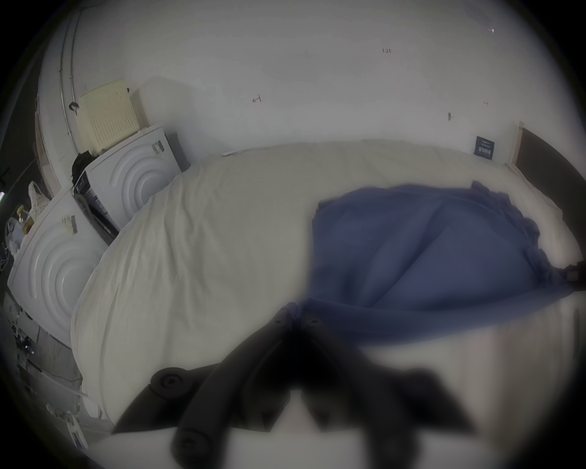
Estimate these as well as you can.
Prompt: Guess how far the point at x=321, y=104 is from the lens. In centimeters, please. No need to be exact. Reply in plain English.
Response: The distance between the lens and the point at x=321, y=104 is 66cm.

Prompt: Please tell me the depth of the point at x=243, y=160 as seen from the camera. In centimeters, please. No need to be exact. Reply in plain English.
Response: Relative to the camera, the point at x=243, y=160 sits at a depth of 67cm.

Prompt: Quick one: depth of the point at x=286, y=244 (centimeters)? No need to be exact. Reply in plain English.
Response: Measured from the camera, the point at x=286, y=244 is 29cm away.

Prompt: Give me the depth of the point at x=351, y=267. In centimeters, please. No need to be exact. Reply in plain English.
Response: The point at x=351, y=267 appears at a camera distance of 21cm.

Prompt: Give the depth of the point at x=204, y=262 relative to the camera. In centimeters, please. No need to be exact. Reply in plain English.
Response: The point at x=204, y=262 appears at a camera distance of 29cm.

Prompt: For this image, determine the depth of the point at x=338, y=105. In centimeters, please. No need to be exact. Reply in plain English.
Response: In camera coordinates, the point at x=338, y=105 has a depth of 65cm.

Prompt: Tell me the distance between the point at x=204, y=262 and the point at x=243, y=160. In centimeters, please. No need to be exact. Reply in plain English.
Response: From the point at x=204, y=262 to the point at x=243, y=160 it is 52cm.

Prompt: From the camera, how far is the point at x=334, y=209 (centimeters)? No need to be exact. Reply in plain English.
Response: The point at x=334, y=209 is at a depth of 30cm.

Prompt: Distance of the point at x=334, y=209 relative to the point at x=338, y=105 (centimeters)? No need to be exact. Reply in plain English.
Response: Going straight from the point at x=338, y=105 to the point at x=334, y=209 covers 67cm.

